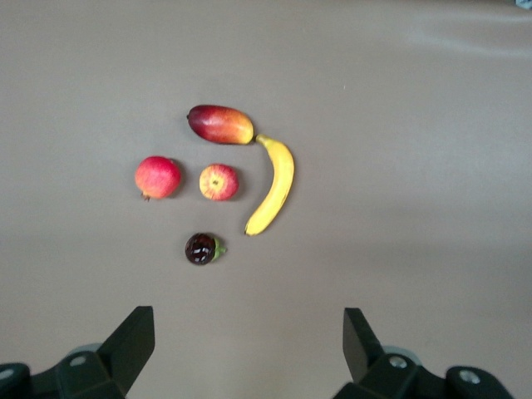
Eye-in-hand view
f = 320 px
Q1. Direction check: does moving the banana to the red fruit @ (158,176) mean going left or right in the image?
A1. left

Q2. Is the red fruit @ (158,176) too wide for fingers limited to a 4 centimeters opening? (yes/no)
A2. yes

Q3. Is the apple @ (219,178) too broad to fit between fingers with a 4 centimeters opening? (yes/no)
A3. yes

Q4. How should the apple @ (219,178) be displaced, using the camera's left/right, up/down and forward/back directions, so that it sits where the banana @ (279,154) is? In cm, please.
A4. right 10.7 centimeters, up 4.6 centimeters and forward 2.1 centimeters

